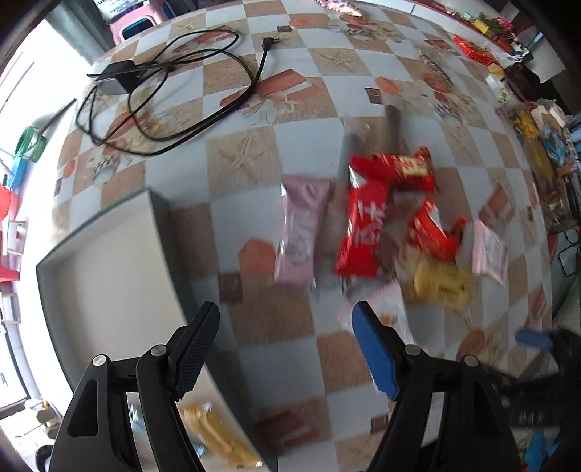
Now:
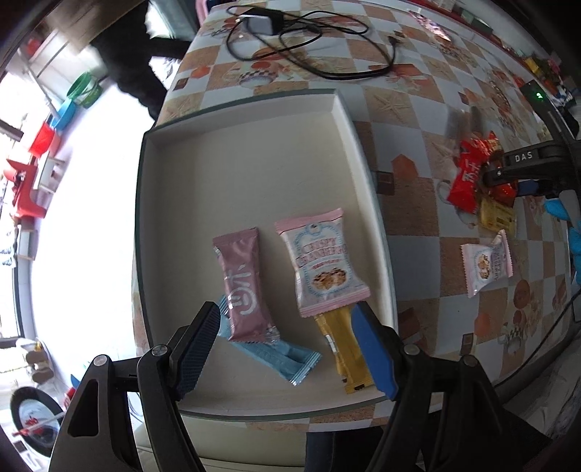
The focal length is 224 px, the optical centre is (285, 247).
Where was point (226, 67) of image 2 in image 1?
[86, 158]
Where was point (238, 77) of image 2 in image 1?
[92, 172]
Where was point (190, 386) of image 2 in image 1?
on the gripper
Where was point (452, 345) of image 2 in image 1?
[357, 429]
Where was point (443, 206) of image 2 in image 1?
[320, 294]
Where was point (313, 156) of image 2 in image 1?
[150, 273]
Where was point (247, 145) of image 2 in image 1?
[101, 267]
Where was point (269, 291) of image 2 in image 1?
hidden
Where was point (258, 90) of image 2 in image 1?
[105, 190]
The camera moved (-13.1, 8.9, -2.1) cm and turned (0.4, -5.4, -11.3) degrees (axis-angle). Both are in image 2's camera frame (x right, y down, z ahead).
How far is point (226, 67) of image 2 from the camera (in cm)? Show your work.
Same point in image 1: (86, 158)
Lens distortion: too large to triangulate
Estimated depth ≈ 22.5 cm
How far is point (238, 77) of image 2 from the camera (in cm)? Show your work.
Same point in image 1: (92, 172)
Lens distortion: too large to triangulate
Estimated depth ≈ 22.1 cm
